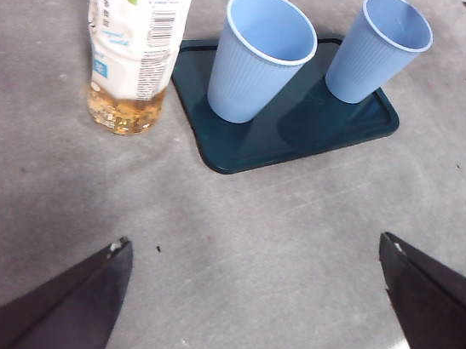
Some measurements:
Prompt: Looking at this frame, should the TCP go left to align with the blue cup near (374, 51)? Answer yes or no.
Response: No

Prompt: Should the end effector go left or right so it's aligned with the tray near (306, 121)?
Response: Right

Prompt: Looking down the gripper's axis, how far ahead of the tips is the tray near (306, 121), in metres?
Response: 0.315 metres

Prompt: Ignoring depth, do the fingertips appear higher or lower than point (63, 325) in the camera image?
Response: Higher

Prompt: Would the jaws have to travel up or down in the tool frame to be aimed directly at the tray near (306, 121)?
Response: Down

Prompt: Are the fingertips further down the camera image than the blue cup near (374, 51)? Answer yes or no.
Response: Yes

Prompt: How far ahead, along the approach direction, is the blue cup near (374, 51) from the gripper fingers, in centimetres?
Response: 30.5 centimetres

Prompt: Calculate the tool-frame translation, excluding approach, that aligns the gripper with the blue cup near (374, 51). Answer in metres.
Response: 0.119 metres to the right; 0.030 metres up

